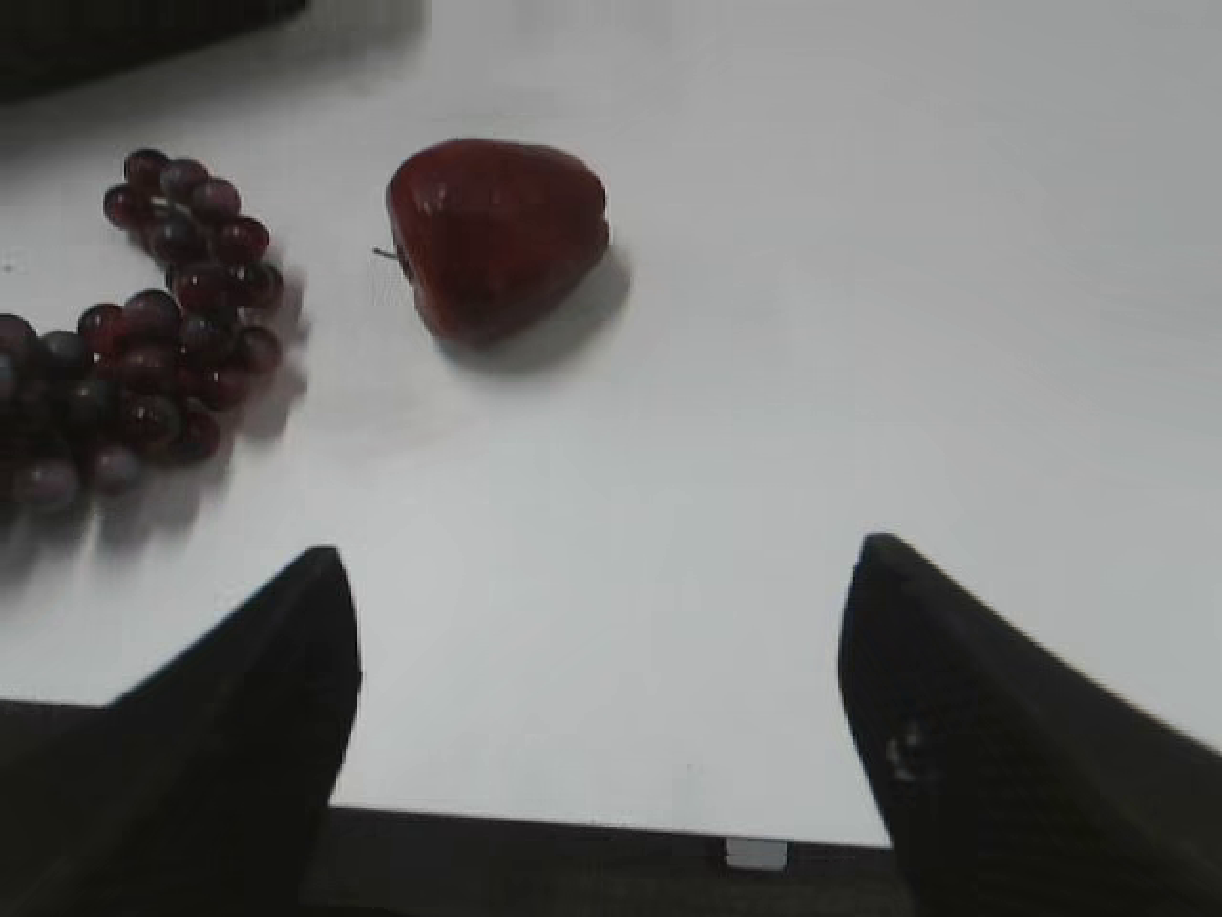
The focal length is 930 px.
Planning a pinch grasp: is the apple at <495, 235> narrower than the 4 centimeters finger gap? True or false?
false
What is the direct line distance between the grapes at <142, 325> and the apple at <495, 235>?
12.1 centimeters
